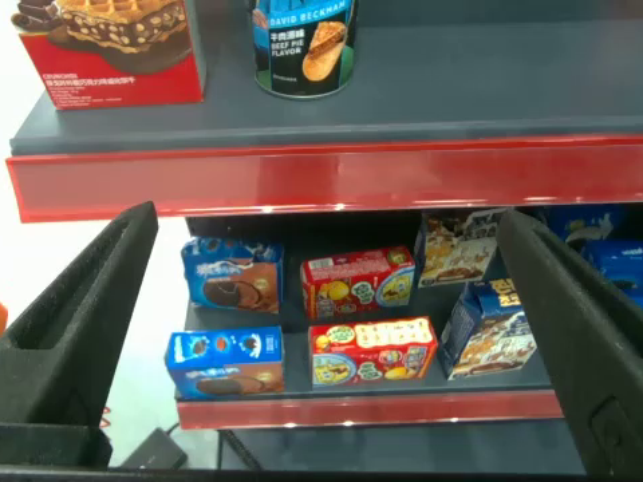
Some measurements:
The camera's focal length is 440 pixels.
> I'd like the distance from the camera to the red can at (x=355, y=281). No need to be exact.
0.58 metres
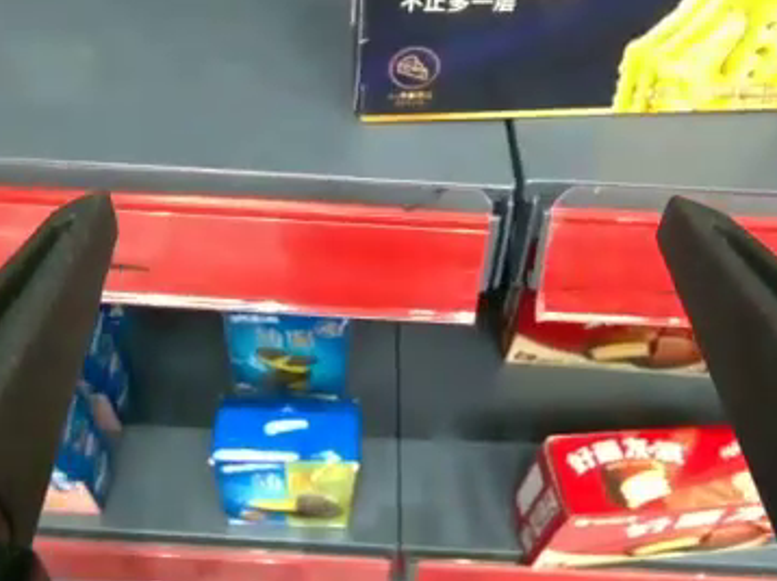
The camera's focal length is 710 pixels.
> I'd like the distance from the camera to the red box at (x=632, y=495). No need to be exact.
0.47 metres
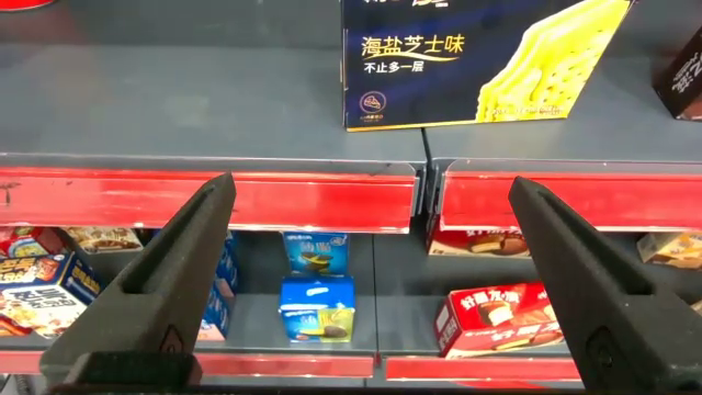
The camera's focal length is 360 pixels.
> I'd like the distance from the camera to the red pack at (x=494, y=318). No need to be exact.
0.47 metres
